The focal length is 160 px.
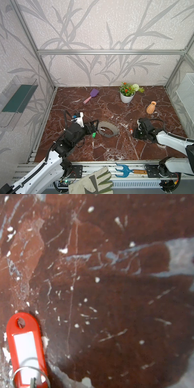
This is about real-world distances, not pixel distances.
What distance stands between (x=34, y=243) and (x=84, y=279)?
3.4 cm

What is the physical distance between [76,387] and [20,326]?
1.78 inches

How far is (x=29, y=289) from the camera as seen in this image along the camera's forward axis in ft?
0.289

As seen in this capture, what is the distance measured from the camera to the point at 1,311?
0.090m

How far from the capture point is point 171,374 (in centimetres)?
8.4

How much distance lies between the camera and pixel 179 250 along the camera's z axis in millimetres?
83

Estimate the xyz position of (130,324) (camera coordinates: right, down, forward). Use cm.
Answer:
(1.4, 1.5, 8.5)

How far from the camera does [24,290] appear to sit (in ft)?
0.291

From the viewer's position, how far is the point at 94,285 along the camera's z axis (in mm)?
86

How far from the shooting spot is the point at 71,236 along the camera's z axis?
86 millimetres

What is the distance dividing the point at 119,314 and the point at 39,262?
0.048 meters

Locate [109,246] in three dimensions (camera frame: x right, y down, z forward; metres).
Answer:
(0.005, -0.019, 0.085)

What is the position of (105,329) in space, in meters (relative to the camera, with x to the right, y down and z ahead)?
(0.003, 0.018, 0.085)

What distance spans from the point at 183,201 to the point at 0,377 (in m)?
0.126

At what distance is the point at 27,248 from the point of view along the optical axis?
88mm

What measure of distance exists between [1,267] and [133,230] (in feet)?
0.235

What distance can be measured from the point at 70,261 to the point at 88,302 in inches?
0.86

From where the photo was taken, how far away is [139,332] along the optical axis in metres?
0.084
